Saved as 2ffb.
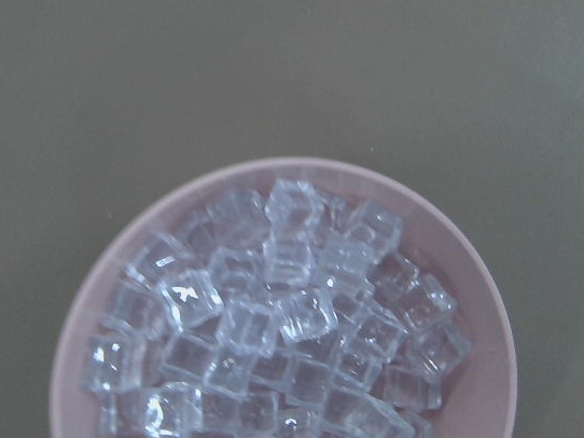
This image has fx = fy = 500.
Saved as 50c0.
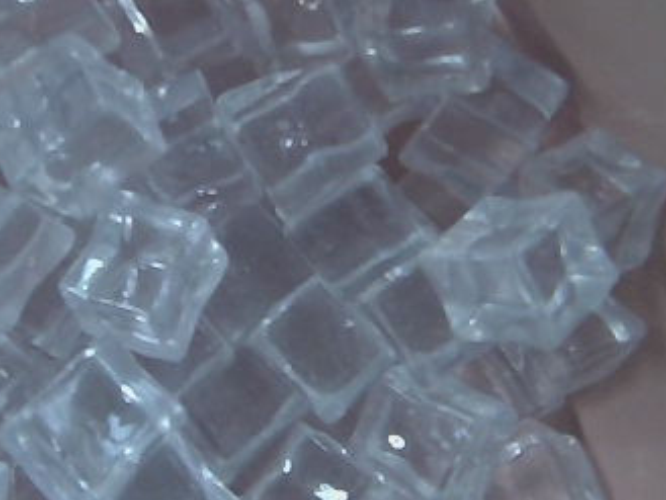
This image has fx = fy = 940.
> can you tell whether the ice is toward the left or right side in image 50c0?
right
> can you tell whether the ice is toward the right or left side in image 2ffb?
left
